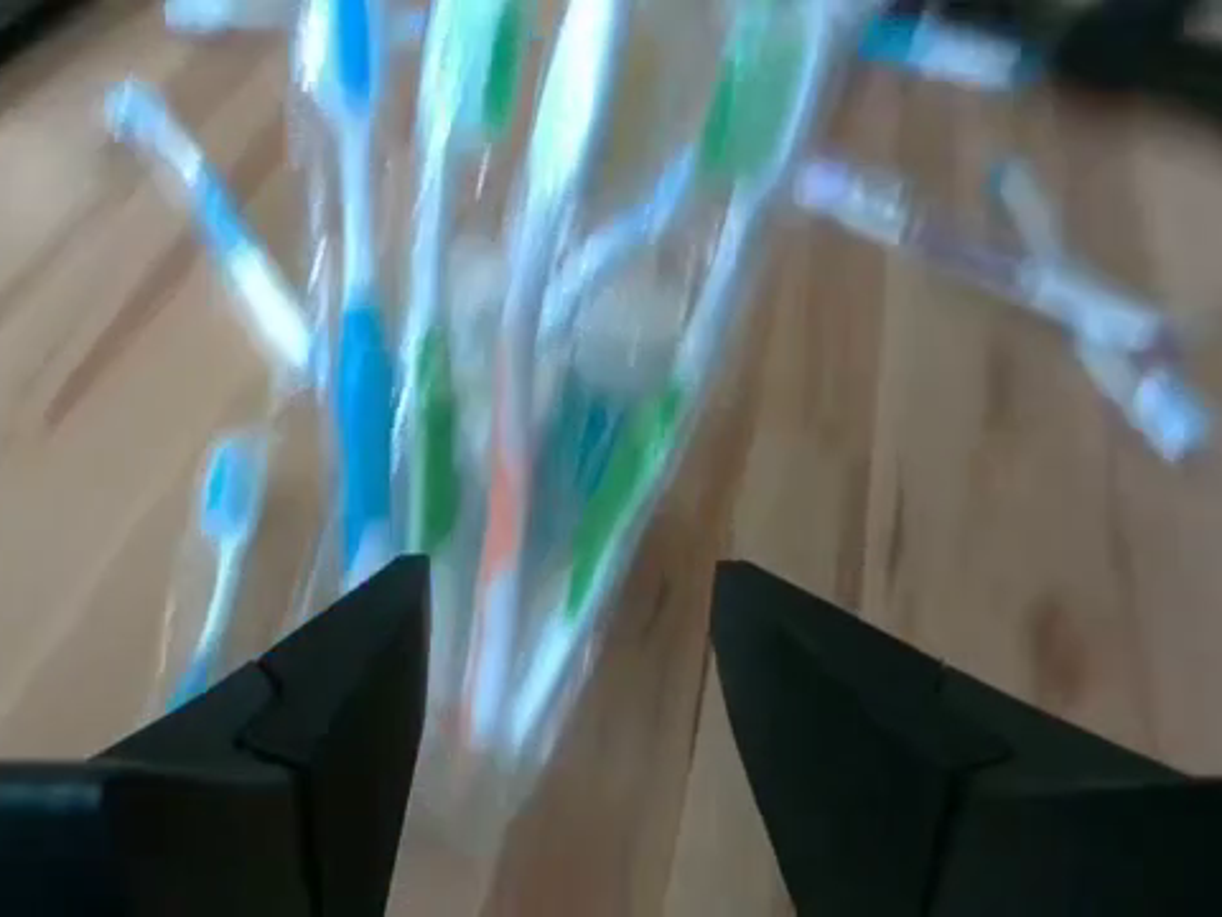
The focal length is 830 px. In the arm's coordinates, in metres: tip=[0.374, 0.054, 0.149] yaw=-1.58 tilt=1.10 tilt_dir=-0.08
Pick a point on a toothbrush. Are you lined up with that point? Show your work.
Toothbrush: pixel (232, 482)
Where the gripper would land, going straight down: (465, 890)
Gap right in the image ≈ -0.079 m
Gap up in the image ≈ 0.113 m
Image right, in the arm's axes = (cos(yaw), sin(yaw)) = (cos(-1.58), sin(-1.58)) = (-0.009, -1.000)
Image up, in the arm's axes = (-sin(yaw), cos(yaw)) = (1.000, -0.009)
Move = gap right × image right + gap up × image up = -0.079 × (-0.009, -1.000) + 0.113 × (1.000, -0.009) = (0.114, 0.078) m
Target = tip + move = (0.374, 0.054) + (0.114, 0.078) = (0.488, 0.132) m
Distance to move = √(0.114² + 0.078²) = 0.138 m
Lined up (within 0.02 m)? 0.138 ≥ 0.02, so no
